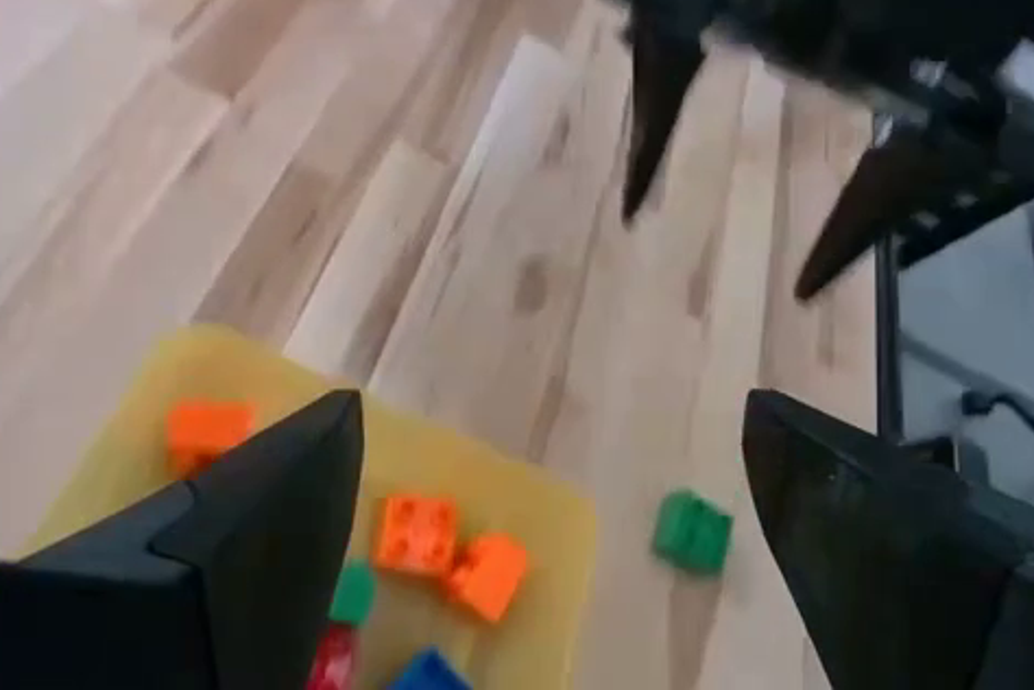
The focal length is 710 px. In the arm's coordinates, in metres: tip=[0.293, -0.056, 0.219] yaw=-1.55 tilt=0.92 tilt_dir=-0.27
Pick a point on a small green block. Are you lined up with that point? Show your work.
Small green block: pixel (352, 601)
Going straight down, the gripper lands at: (328, 602)
Offset right in the picture ≈ 0.005 m
Offset up in the picture ≈ -0.002 m
Picture right, in the arm's axes = (cos(yaw), sin(yaw)) = (cos(-1.55), sin(-1.55)) = (0.021, -1.000)
Picture up, in the arm's axes = (-sin(yaw), cos(yaw)) = (1.000, 0.021)
Move = offset right · picture right + offset up · picture up = 0.005 · (0.021, -1.000) + (-0.002) · (1.000, 0.021) = (-0.002, -0.005) m
Goal = tip + move = (0.293, -0.056) + (-0.002, -0.005) = (0.291, -0.061) m
Length of the move = √((-0.002)² + (-0.005)²) = 0.005 m
Lined up (within 0.02 m)? 0.005 < 0.02, so yes
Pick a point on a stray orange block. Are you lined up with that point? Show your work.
Stray orange block: pixel (483, 581)
Going straight down, the gripper lands at: (328, 602)
Offset right in the picture ≈ 0.059 m
Offset up in the picture ≈ 0.008 m
Picture right, in the arm's axes = (cos(yaw), sin(yaw)) = (cos(-1.55), sin(-1.55)) = (0.021, -1.000)
Picture up, in the arm's axes = (-sin(yaw), cos(yaw)) = (1.000, 0.021)
Move = offset right · picture right + offset up · picture up = 0.059 · (0.021, -1.000) + 0.008 · (1.000, 0.021) = (0.009, -0.059) m
Goal = tip + move = (0.293, -0.056) + (0.009, -0.059) = (0.302, -0.115) m
Length of the move = √(0.009² + (-0.059)²) = 0.060 m
Lined up (within 0.02 m)? 0.060 ≥ 0.02, so no
